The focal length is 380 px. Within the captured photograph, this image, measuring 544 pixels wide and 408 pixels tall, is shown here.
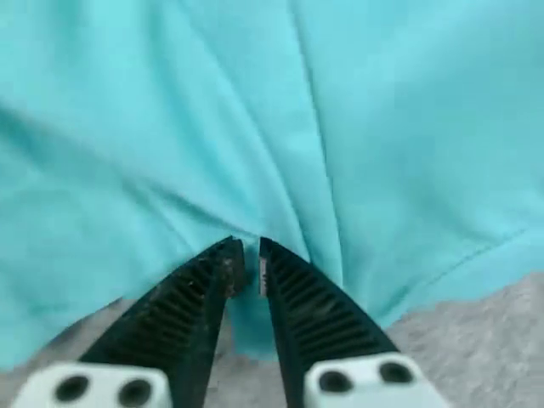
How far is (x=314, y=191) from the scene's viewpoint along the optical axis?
123 mm

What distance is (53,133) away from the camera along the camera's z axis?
0.11m

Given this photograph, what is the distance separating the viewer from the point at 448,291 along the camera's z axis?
0.470 feet

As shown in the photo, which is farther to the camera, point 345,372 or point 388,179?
point 388,179

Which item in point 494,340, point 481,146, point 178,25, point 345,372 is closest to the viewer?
point 345,372

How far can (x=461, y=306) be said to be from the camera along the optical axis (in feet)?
0.52

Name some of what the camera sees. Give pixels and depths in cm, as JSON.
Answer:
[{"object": "table", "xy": [493, 331], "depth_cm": 16.6}, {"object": "teal shirt", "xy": [254, 110], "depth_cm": 11.4}]

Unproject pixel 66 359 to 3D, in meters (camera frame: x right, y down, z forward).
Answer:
(-0.069, 0.055, 0.133)

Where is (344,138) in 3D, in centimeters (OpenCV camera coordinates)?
(2.4, -1.9, 12.1)

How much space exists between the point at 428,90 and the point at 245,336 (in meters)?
0.10

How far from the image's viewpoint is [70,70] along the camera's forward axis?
0.336 feet

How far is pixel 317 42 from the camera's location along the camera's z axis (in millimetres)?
109

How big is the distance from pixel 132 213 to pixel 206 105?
4.0 centimetres

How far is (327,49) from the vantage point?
0.11 metres

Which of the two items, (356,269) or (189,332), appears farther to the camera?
(356,269)

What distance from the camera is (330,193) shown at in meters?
0.12

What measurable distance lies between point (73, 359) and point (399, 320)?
121 mm

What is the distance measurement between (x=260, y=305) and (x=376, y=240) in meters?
0.05
